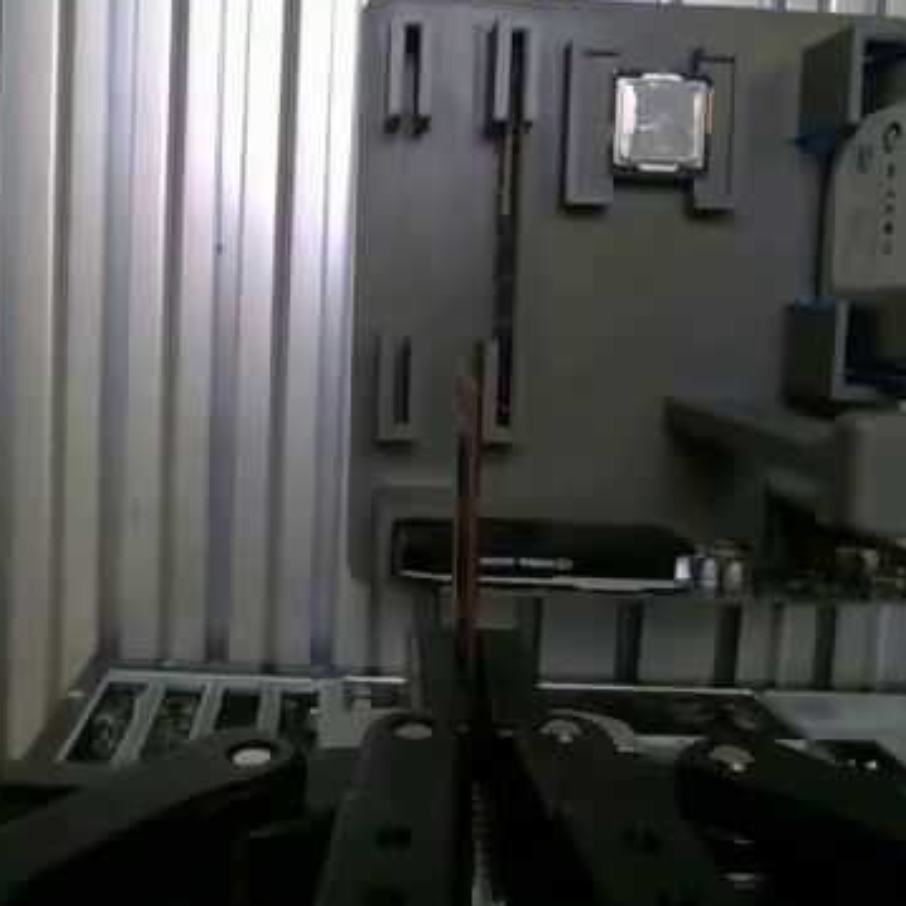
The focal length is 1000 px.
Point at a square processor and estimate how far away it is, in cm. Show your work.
Pixel: (662, 109)
Endpoints: (657, 173), (663, 75)
Size in the image = √((663 - 657)² + (173 - 75)²) = 98 px
Real size ≈ 3.4 cm
Distance = focal length × real size / size in the image = 1000 × 3.4 / 98 = 34.7 cm
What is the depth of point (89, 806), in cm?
9.5
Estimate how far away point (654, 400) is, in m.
0.37
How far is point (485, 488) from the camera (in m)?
0.37
